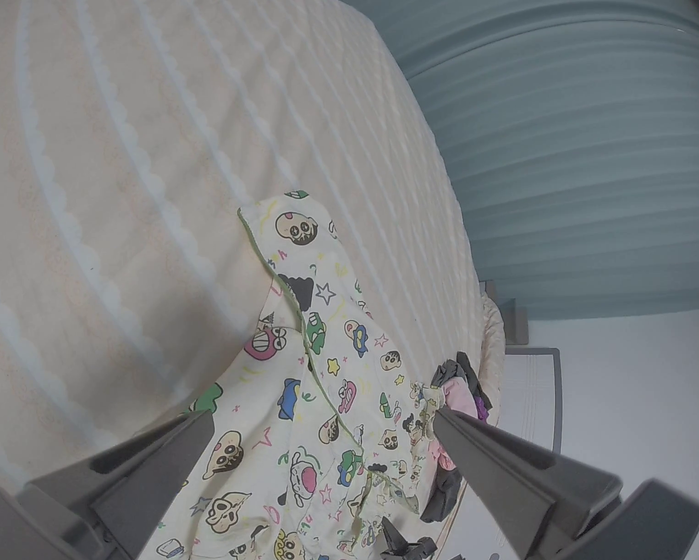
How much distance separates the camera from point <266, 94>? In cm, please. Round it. 26 cm
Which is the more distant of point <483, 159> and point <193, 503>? point <483, 159>
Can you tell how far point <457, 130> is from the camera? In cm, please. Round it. 110 cm
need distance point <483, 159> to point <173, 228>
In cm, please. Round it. 143 cm
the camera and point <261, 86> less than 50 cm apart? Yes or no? yes
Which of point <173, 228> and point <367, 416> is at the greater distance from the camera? point <367, 416>
